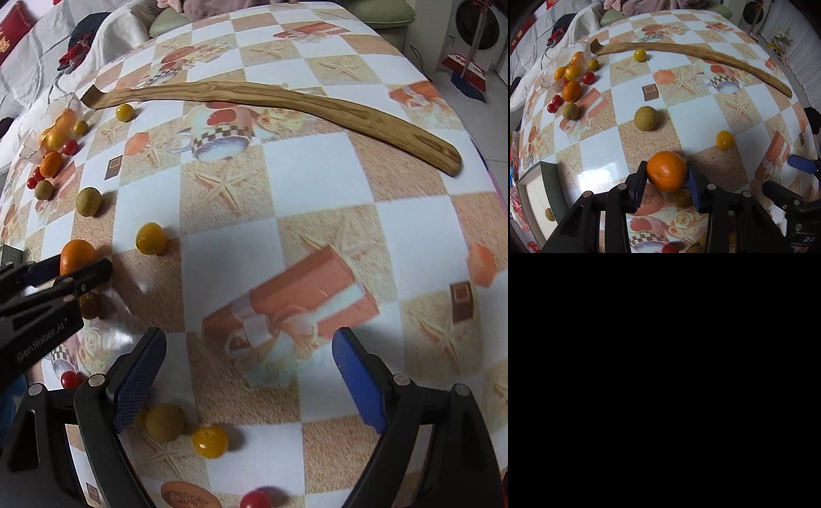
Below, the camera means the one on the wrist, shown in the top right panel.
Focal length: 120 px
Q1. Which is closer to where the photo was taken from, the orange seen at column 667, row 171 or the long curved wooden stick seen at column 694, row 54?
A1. The orange.

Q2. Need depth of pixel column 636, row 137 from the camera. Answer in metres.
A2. 0.14 m.

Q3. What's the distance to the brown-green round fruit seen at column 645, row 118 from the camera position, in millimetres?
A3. 120 mm.

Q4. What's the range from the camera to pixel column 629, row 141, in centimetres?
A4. 14 cm.

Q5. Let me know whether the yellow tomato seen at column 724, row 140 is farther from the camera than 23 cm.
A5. No.

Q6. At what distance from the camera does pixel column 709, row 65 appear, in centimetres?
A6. 17 cm.

